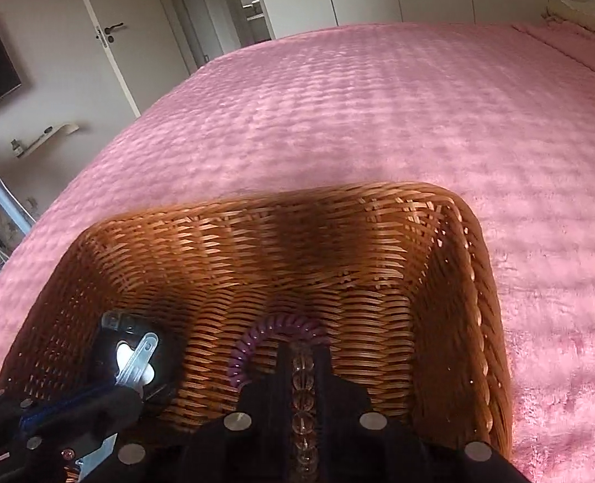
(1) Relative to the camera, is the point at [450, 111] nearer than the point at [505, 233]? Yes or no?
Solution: No
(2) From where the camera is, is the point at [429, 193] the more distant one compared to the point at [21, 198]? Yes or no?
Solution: No
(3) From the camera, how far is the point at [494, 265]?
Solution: That's 7.8 inches.
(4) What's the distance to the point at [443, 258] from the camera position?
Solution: Somewhere near 6.4 inches.
